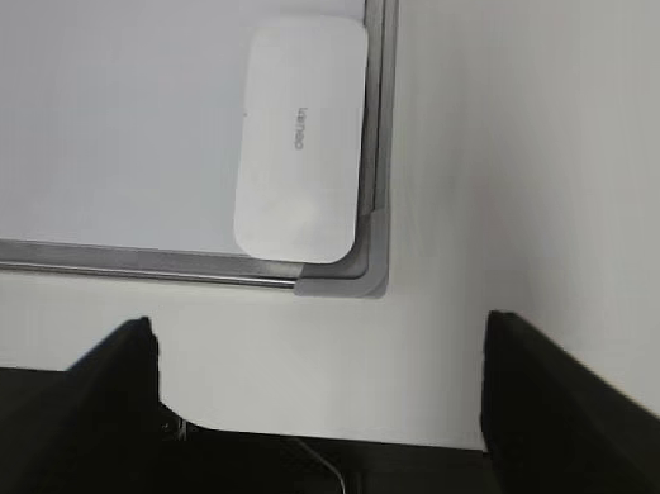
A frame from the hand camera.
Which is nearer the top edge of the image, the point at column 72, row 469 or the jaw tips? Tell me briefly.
The jaw tips are closer to the top edge than the point at column 72, row 469.
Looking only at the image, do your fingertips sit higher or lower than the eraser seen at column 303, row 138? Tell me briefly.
In the image, the fingertips appear lower than the eraser seen at column 303, row 138.
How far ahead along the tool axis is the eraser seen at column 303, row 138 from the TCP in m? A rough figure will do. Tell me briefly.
The eraser seen at column 303, row 138: 0.20 meters.
